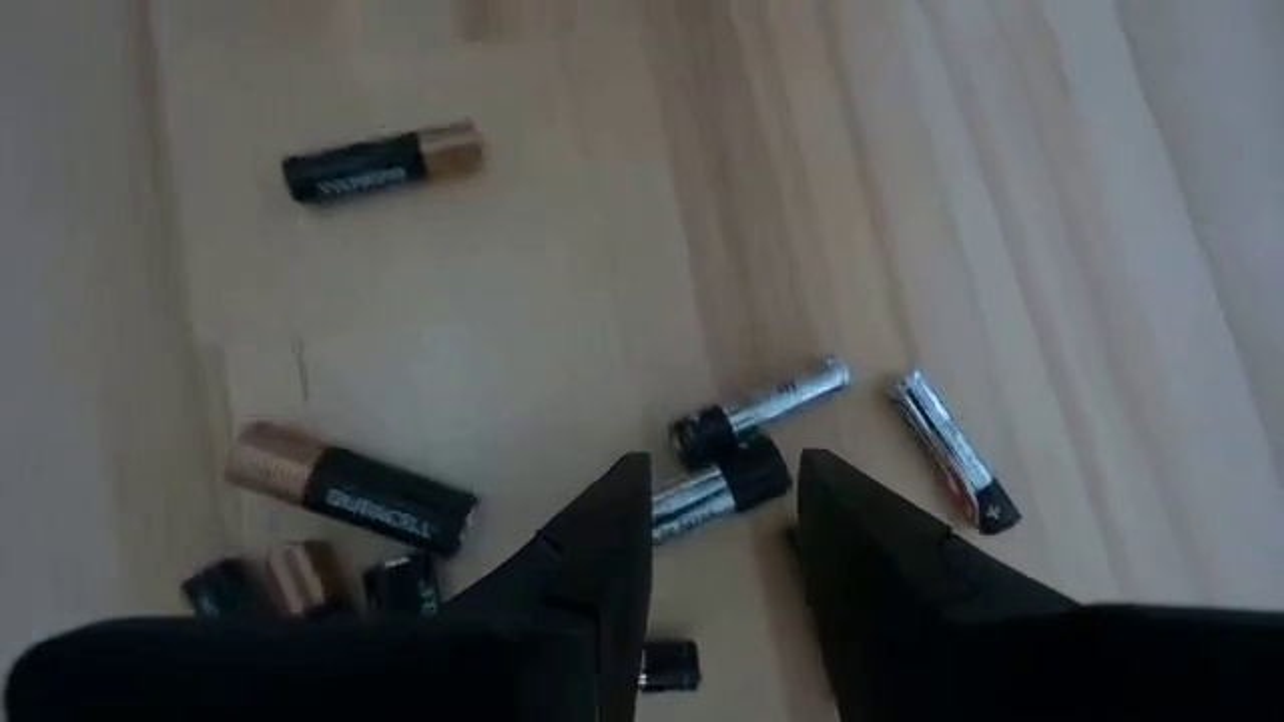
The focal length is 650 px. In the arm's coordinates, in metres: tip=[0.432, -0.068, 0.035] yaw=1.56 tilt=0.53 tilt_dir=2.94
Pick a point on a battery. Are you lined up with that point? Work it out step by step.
Battery: pixel (707, 434)
Going straight down, the gripper lands at: (675, 474)
Offset right in the picture ≈ 0.007 m
Offset up in the picture ≈ 0.009 m
Picture right, in the arm's axes = (cos(yaw), sin(yaw)) = (cos(1.56), sin(1.56)) = (0.011, 1.000)
Picture up, in the arm's axes = (-sin(yaw), cos(yaw)) = (-1.000, 0.011)
Move = offset right × picture right + offset up × picture up = 0.007 × (0.011, 1.000) + 0.009 × (-1.000, 0.011) = (-0.009, 0.007) m
Goal = tip + move = (0.432, -0.068) + (-0.009, 0.007) = (0.423, -0.061) m
Length of the move = √((-0.009)² + 0.007²) = 0.011 m
Lined up (within 0.02 m)? 0.011 < 0.02, so yes
